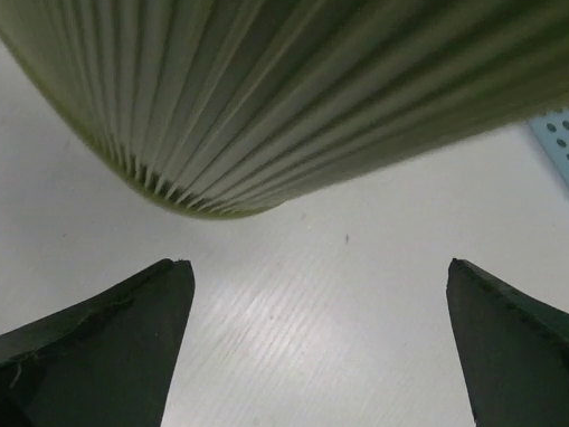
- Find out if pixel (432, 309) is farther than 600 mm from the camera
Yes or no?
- No.
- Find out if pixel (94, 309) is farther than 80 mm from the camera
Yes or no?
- Yes.
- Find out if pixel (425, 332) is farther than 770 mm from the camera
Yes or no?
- No.
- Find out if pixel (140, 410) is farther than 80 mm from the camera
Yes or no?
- Yes.
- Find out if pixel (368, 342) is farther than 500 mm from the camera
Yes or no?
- No.
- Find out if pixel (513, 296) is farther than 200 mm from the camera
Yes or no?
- No.
